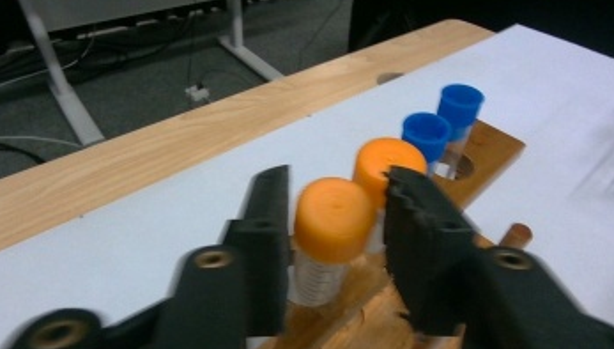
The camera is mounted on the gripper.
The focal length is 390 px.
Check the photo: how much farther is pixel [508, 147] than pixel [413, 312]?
~11.2 cm
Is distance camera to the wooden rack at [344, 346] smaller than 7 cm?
No
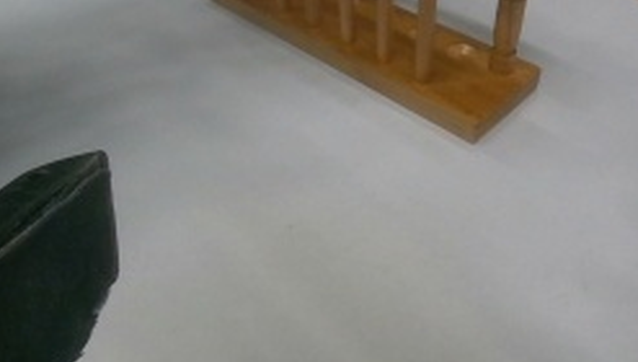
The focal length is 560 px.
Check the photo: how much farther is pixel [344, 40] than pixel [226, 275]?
~9.3 cm
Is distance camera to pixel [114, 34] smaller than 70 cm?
Yes
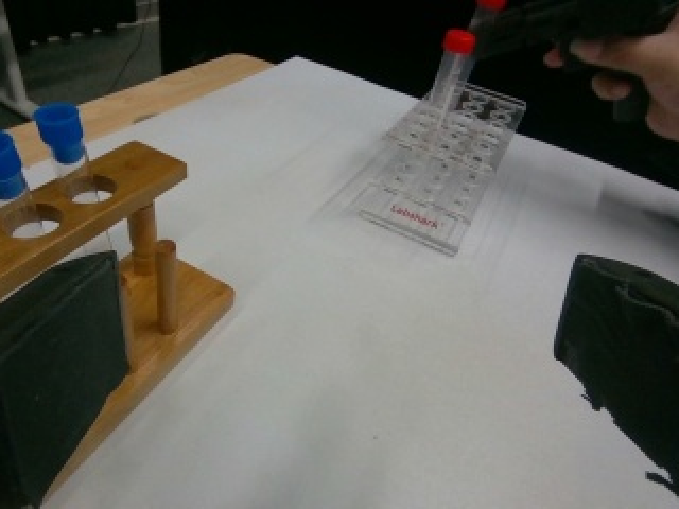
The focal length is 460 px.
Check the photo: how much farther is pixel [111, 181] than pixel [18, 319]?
~14.1 cm
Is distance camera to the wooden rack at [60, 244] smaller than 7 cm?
No
